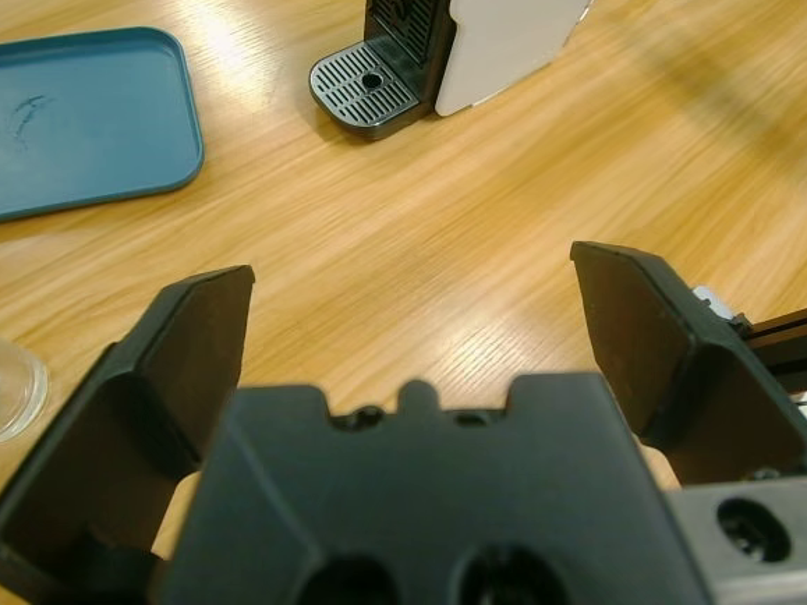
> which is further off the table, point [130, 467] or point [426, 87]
Point [130, 467] is higher.
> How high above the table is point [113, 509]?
Its height is 8.8 inches.
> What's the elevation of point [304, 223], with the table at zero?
It's 0.0 inches up.
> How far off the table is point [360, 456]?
Its height is 10.0 inches.
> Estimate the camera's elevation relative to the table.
It's 12.1 inches up.
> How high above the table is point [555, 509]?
Its height is 10.4 inches.
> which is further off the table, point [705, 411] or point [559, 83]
Point [705, 411] is higher.
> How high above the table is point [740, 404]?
Its height is 9.8 inches.
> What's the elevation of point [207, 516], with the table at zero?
Its height is 10.0 inches.
